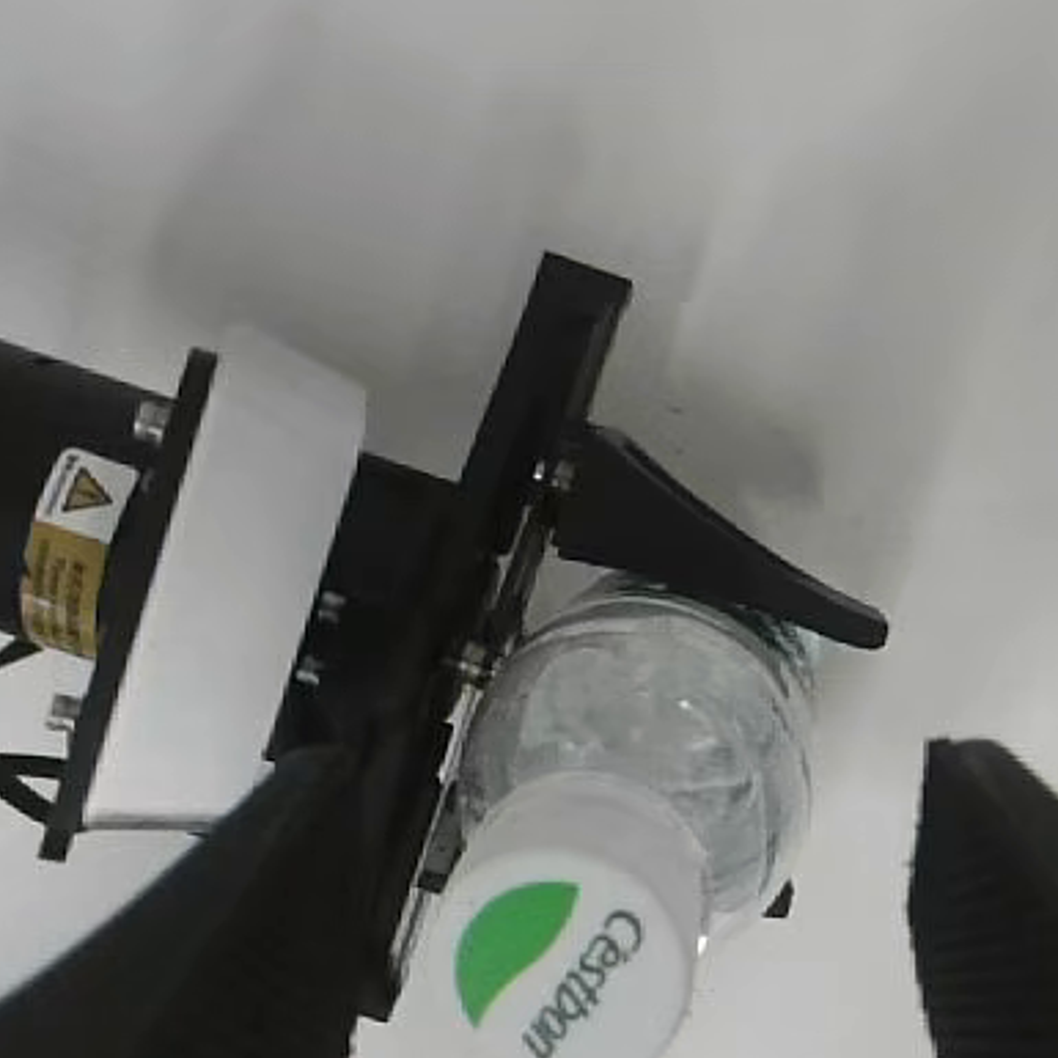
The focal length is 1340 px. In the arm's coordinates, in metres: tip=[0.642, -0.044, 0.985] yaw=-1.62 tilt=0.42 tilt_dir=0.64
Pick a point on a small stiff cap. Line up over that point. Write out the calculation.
Small stiff cap: pixel (559, 979)
Going straight down, the gripper lands at: (828, 616)
Offset right in the picture ~ -0.014 m
Offset up in the picture ~ -0.023 m
Picture right, in the arm's axes = (cos(yaw), sin(yaw)) = (cos(-1.62), sin(-1.62)) = (-0.049, -0.999)
Picture up, in the arm's axes = (-sin(yaw), cos(yaw)) = (0.999, -0.049)
Move = offset right * picture right + offset up * picture up = -0.014 * (-0.049, -0.999) + (-0.023) * (0.999, -0.049) = (-0.022, 0.015) m
New position = tip + move = (0.642, -0.044) + (-0.022, 0.015) = (0.620, -0.029) m
Length of the move = sqrt((-0.022)**2 + 0.015**2) = 0.027 m
Lined up to begin with (within 0.02 m)? 0.027 >= 0.02, so no
